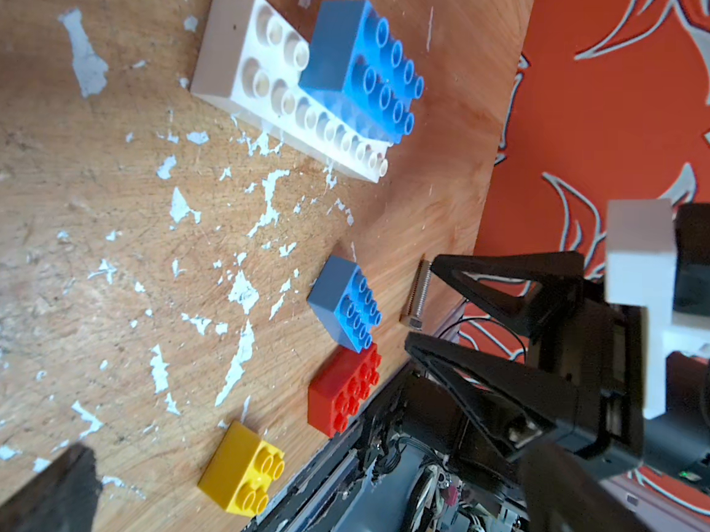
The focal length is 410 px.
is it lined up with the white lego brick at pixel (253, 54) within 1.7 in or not no
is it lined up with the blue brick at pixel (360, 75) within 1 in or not no
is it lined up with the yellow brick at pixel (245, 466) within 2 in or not no
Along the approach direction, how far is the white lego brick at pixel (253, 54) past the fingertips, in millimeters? 77 mm
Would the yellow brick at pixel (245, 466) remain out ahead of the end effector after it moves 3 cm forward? yes
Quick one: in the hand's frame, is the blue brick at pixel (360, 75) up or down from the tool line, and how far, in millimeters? up 68 mm
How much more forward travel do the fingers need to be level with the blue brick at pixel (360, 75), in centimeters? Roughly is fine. 9 cm
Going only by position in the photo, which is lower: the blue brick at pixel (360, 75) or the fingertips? the fingertips
